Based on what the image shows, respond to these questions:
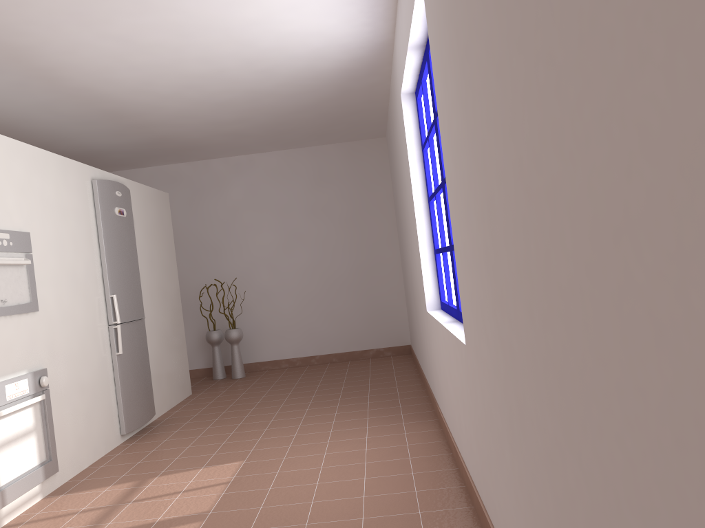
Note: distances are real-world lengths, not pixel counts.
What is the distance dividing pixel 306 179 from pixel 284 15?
12.0ft

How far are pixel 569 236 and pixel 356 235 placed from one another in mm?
6088

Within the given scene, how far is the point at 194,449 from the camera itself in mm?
3958

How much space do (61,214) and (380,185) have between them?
384cm

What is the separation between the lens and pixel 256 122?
5673 millimetres

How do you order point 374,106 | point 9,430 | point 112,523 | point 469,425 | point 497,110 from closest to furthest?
point 497,110 < point 469,425 < point 112,523 < point 9,430 < point 374,106

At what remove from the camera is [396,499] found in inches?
107

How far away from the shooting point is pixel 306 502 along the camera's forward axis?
2809 millimetres

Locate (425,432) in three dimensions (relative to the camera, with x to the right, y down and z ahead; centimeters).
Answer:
(45, 103, 372)

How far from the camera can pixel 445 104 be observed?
6.74 feet

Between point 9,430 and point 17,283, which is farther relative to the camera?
point 17,283

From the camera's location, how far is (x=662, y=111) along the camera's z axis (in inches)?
23.8

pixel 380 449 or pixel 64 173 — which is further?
pixel 64 173

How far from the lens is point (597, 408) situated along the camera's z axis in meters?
0.90

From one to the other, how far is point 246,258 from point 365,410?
10.3ft

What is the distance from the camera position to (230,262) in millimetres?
7064

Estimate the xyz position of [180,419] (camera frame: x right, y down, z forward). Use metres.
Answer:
(-1.39, 1.25, 4.93)

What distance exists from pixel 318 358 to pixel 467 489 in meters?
4.38

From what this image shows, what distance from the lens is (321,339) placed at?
276 inches

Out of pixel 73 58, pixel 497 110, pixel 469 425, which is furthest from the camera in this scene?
pixel 73 58

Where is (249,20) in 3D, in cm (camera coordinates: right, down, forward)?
(-58, -137, 343)

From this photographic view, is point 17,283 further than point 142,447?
No

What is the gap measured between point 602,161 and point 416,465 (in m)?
2.63
